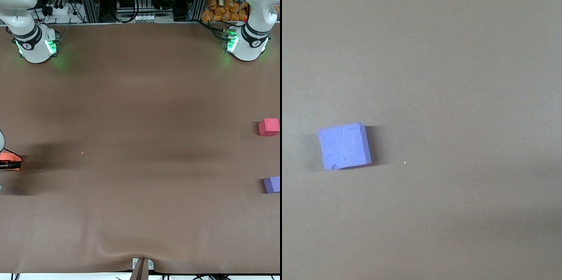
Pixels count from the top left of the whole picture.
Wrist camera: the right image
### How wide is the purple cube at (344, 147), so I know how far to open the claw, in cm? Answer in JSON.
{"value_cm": 6.9}

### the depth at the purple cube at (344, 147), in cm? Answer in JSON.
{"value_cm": 53.4}

